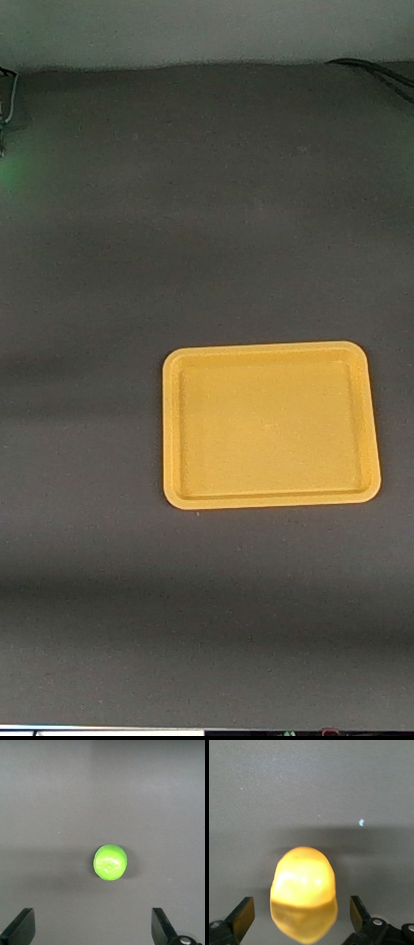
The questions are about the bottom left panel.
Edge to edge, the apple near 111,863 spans 7 centimetres.
